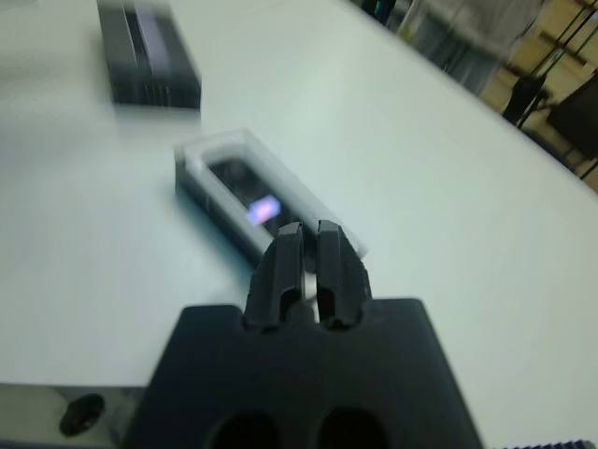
i need the depth for the spot at (524,73)
Use inches.
80.1
In the actual world, the spot at (523,226) is how far from the spot at (30,143)? Use inches.
16.3
If I drew a straight line from the spot at (64,234) to the spot at (328,153), how long would it be? Use inches.
7.6
Please report the distance between the lens and the spot at (544,432). Use inches.
6.1
Distance from the spot at (524,73) to the spot at (413,70)? Use inches.
89.8
Out of the spot at (413,70) and the spot at (328,153), which is closer in?
spot at (328,153)
